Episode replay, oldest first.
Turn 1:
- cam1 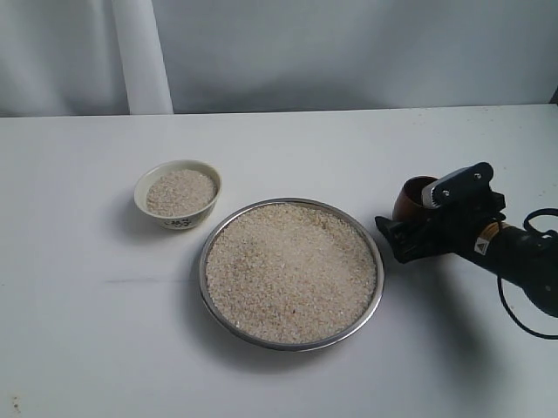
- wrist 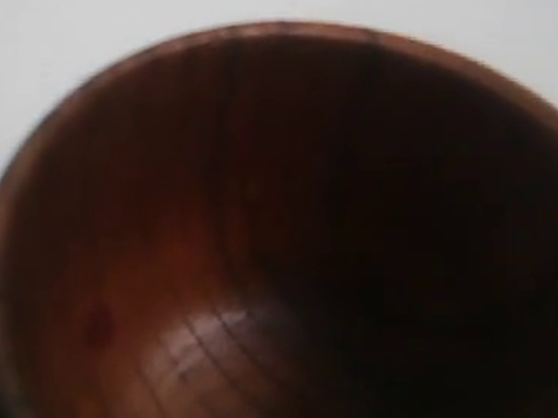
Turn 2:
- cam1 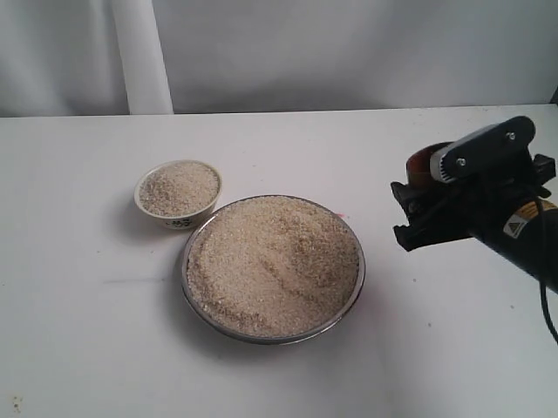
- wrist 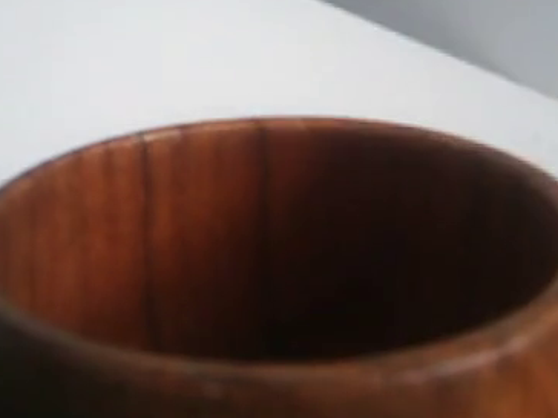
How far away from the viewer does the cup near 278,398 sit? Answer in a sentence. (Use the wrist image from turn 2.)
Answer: It's 0.062m away.
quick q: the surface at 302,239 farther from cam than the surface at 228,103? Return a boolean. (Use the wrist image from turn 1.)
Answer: true
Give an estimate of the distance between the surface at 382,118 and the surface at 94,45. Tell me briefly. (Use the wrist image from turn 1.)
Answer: Best guess: 0.129m.
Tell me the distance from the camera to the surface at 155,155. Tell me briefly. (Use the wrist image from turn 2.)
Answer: 0.118m.
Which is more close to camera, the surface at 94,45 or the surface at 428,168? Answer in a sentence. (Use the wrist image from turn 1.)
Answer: That's the surface at 428,168.
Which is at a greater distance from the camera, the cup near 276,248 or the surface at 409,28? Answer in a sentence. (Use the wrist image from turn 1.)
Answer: The surface at 409,28 is further.
